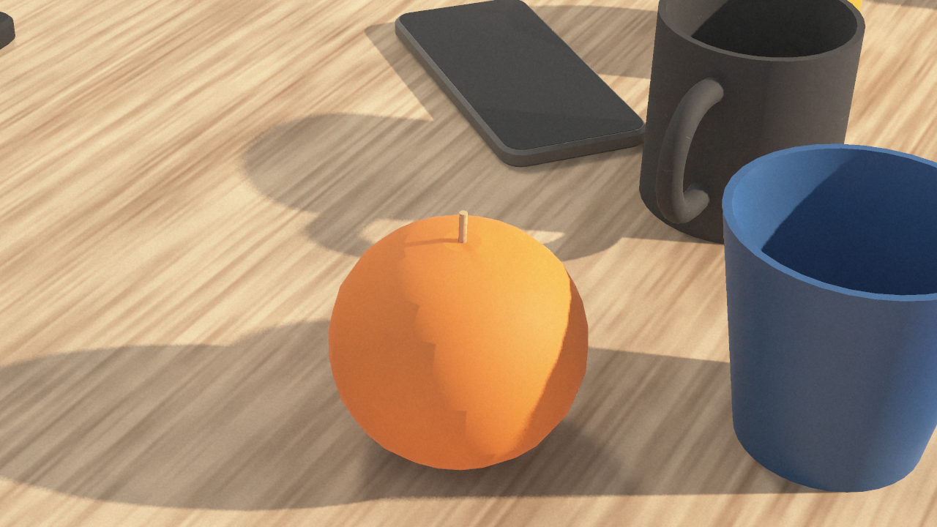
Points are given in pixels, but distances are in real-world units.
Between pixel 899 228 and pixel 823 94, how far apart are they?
0.085 m

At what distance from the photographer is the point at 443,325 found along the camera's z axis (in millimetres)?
485

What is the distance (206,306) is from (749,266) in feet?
0.683

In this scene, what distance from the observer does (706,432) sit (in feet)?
1.805

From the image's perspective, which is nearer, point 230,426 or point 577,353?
point 577,353

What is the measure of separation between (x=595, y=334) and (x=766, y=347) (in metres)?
0.100

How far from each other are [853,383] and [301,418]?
17.9cm

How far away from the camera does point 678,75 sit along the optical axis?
623 mm

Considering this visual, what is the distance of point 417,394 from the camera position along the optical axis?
19.22 inches

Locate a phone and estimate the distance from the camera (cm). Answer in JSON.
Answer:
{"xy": [519, 83], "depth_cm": 73.4}

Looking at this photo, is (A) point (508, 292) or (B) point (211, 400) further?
(B) point (211, 400)

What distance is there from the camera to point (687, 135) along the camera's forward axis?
59.3cm

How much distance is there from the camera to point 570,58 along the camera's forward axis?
0.756 meters

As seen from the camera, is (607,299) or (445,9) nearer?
(607,299)

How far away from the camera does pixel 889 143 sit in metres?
0.717

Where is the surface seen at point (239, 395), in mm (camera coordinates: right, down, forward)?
(-77, 44, 558)

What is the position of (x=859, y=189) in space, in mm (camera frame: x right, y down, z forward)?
(129, -24, 547)

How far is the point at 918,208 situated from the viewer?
54.2 centimetres
